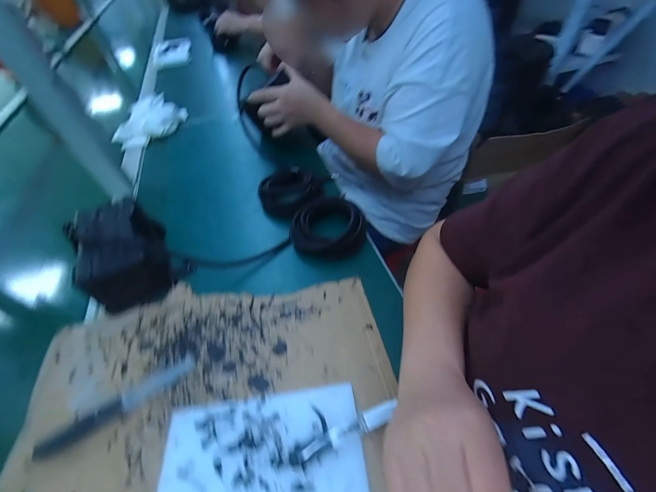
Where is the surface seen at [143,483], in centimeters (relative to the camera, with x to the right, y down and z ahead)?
(-18.5, 23.9, 28.9)

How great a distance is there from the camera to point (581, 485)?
6.44 inches

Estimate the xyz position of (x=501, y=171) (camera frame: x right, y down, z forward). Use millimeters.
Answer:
(701, -301, 1155)

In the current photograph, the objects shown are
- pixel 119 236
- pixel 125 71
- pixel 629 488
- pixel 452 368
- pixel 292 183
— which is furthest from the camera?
pixel 125 71

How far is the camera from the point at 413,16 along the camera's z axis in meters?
0.467

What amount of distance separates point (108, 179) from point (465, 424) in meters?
0.695

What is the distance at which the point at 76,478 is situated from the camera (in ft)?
0.948

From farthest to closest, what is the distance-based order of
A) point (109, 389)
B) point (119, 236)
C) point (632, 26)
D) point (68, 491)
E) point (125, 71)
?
point (125, 71), point (632, 26), point (119, 236), point (109, 389), point (68, 491)

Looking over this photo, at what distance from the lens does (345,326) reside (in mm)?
383

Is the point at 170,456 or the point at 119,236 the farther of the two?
the point at 119,236

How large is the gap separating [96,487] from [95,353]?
0.155 metres

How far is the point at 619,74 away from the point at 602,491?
1698mm

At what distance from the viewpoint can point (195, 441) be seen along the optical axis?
0.298m

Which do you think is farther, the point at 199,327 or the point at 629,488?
the point at 199,327

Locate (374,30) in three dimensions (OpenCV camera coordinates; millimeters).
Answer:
(93, -434, 578)

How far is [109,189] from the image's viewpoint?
57.2 cm

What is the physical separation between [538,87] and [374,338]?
1.293 m

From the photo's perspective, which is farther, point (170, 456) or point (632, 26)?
point (632, 26)

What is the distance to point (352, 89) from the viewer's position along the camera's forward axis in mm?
626

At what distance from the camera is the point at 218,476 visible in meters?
0.280

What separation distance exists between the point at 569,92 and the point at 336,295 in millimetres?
1472

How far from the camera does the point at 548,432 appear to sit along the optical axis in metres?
0.179

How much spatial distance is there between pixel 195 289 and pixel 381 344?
0.279m
